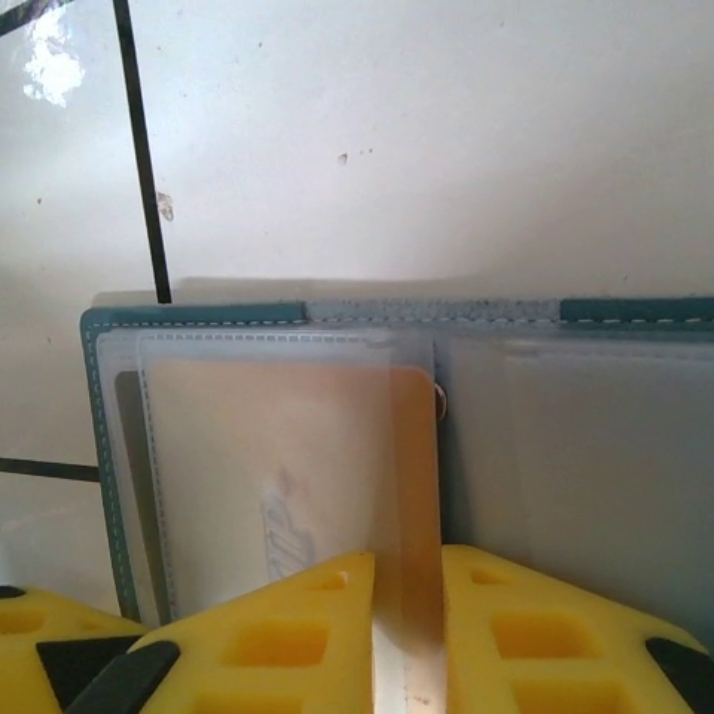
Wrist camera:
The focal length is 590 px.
[request] To move the card holder near (695, 316) toward the middle of the image, do I slide it right or left?
1) left 2) right
[reply] 1)
[request] To slide the card holder near (695, 316) toward the centre of the photo, which side of it should I push, right or left?
1) left 2) right
[reply] 2)
